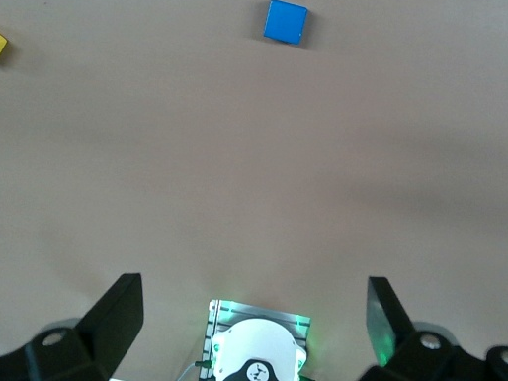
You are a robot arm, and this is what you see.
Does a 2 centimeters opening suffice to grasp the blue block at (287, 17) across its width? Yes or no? no
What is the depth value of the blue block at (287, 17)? 20.0 inches
